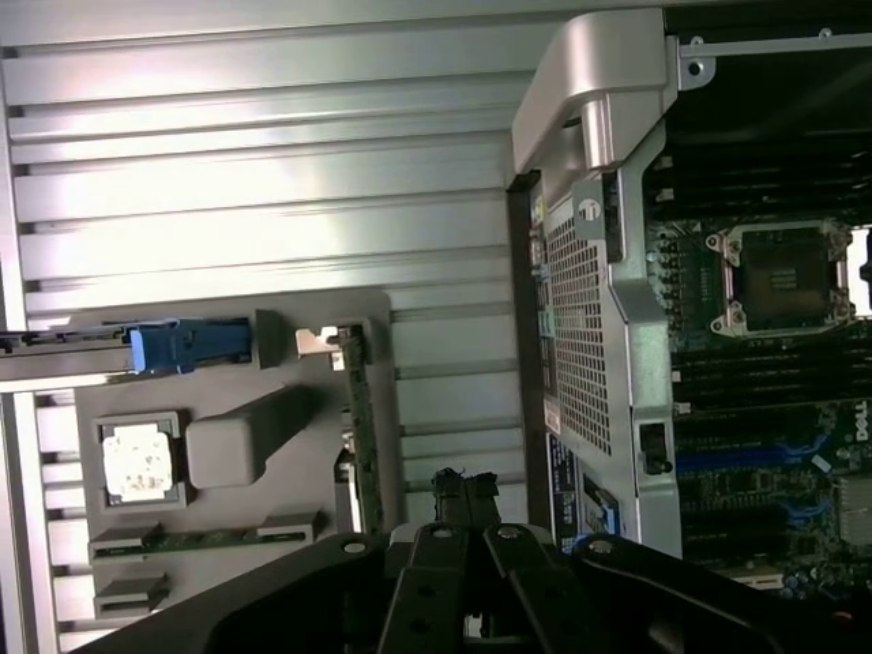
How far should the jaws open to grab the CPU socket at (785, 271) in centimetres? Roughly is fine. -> 8 cm
